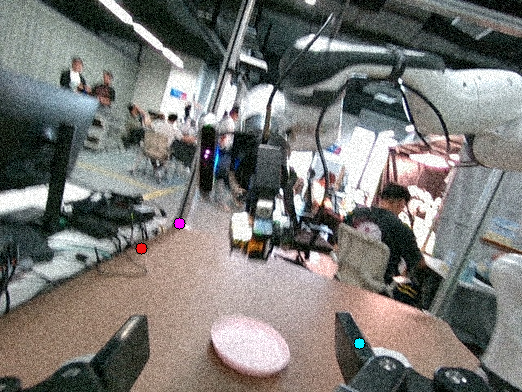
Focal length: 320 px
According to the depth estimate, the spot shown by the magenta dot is 141.7 centimeters from the camera.
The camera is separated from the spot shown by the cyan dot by 11.9 centimeters.
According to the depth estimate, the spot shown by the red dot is 106.3 centimeters from the camera.
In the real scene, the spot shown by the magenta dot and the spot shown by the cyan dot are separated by 136.3 centimeters, point to point.
